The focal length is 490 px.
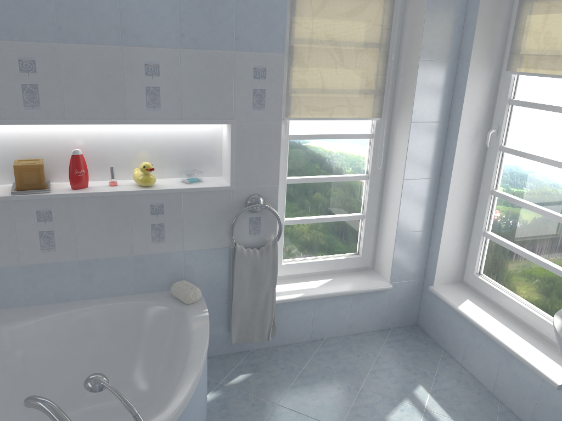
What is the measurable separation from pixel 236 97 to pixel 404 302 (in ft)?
5.59

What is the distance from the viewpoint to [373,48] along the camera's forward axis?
8.81 ft

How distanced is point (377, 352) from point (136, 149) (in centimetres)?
180

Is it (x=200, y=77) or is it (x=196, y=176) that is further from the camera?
(x=196, y=176)

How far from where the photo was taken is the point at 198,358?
6.66 feet

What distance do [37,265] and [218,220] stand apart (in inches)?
34.9

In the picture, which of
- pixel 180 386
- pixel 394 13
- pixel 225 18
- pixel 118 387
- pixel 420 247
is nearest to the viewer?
pixel 180 386

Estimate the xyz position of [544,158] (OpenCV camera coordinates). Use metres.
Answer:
(1.32, -0.26, 2.43)

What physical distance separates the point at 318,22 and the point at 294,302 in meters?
1.55

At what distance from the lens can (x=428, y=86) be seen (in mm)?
2678

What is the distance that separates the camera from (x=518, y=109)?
2.58 meters

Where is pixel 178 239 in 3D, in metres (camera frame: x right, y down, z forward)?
(-0.52, 0.15, 2.49)

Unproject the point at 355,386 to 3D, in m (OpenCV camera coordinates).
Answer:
(0.40, 0.94, 2.59)

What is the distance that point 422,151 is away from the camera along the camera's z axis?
9.19ft

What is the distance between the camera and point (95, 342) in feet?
7.78

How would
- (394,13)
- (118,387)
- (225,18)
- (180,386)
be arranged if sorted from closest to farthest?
(180,386) < (225,18) < (118,387) < (394,13)

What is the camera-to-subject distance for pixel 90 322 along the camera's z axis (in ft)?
7.77

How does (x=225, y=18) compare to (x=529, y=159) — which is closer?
(x=225, y=18)

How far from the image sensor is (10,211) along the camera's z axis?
2193 mm

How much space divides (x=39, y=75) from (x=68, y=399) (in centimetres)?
147

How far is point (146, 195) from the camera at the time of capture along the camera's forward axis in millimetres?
2368

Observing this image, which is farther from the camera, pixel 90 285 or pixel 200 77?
pixel 90 285

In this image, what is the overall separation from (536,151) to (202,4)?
1.79 meters
